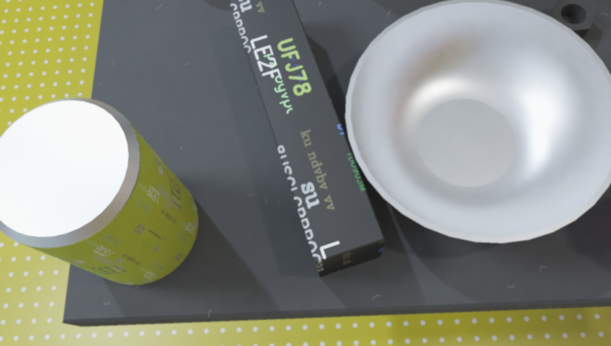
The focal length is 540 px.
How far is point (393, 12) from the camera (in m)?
0.391
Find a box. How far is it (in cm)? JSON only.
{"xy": [308, 137], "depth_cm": 31.1}
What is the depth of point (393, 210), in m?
0.339
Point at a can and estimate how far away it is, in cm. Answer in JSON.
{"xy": [94, 193], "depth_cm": 23.8}
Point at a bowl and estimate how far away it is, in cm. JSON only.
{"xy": [483, 120], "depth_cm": 35.1}
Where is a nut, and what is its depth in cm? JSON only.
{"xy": [575, 12], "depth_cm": 37.2}
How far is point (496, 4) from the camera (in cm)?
33.0
